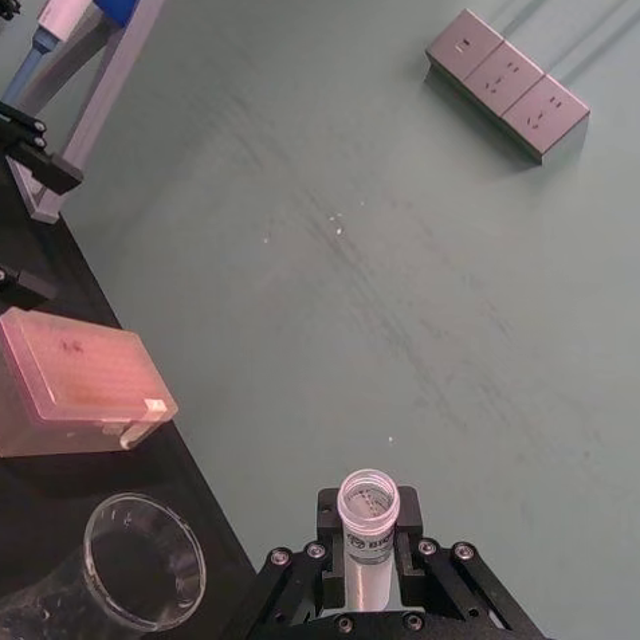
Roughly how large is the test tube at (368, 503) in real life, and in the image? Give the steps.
Actual size ~ 2.6 cm
Opposite edges: (368, 470), (368, 564)
Size in the image = 564 - 470 = 94 px
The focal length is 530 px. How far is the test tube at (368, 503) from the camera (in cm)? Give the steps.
Depth = focal length * actual size / size in the image = 530 * 2.6 / 94 = 14.7 cm
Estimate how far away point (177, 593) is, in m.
0.17
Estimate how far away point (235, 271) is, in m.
0.91
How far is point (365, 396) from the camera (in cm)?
80.2
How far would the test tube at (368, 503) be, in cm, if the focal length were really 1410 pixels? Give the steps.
Depth = focal length * actual size / size in the image = 1410 * 2.6 / 94 = 39.0 cm
